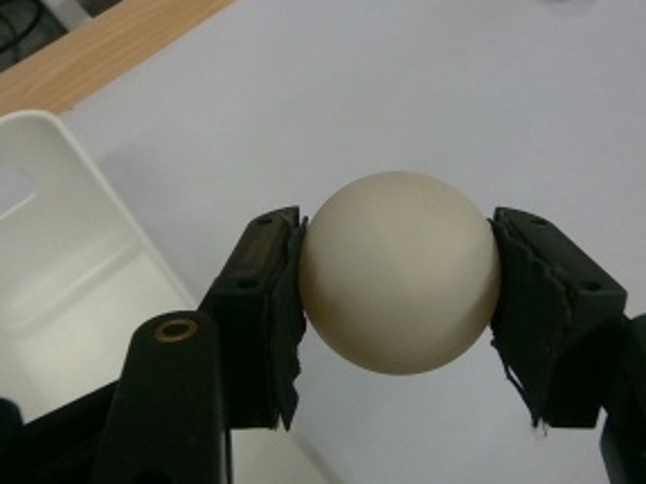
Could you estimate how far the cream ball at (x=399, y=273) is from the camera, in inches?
Close to 2.9 inches.
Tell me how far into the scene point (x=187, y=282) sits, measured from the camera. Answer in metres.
Looks like 0.278 metres.
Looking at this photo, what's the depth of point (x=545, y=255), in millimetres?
Maybe 70 millimetres.
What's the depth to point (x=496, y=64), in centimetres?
Depth: 32.3 centimetres.
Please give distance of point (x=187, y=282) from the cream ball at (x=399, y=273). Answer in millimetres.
Looks like 223 millimetres.
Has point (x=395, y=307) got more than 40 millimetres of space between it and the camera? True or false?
True
